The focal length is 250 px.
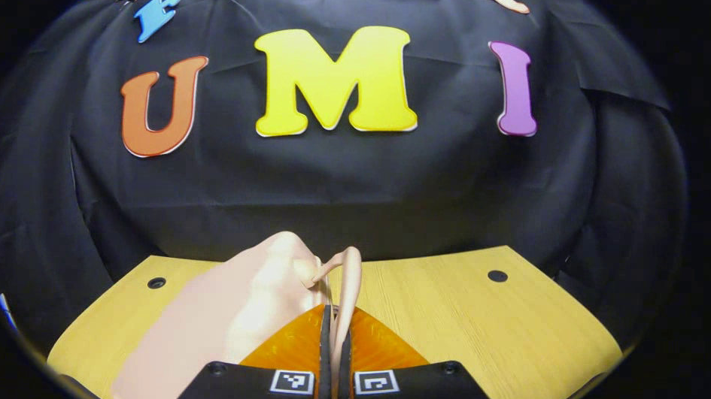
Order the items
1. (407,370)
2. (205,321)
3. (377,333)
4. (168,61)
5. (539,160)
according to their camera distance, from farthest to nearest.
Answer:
1. (539,160)
2. (168,61)
3. (205,321)
4. (377,333)
5. (407,370)

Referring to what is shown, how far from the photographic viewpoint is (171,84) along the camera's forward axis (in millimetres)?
371

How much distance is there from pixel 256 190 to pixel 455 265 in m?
0.502

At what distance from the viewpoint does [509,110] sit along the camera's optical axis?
1.444ft

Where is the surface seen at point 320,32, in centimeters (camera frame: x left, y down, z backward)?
(6.6, -39.8, -37.7)

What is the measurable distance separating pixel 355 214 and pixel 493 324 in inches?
14.98

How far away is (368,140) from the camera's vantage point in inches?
17.80

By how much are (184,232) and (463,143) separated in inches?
27.57

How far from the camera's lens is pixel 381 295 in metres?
0.437

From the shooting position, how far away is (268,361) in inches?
2.66

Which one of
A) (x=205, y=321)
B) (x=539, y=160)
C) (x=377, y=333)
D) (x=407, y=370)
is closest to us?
(x=407, y=370)

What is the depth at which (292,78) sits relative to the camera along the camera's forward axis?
15.92 inches

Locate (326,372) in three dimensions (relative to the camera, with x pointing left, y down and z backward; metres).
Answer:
(0.009, 0.071, -0.064)

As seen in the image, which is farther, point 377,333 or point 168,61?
point 168,61

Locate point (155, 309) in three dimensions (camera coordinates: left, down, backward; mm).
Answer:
(393, 248, -294)

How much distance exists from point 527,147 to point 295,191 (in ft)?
1.878

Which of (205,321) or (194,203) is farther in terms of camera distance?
(194,203)

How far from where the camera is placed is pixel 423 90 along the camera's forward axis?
0.428 meters

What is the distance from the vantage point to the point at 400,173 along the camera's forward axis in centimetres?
47.6

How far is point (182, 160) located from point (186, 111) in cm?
12.9

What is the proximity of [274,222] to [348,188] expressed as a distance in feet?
0.587

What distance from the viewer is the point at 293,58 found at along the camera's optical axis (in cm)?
39.1

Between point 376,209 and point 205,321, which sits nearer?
point 205,321
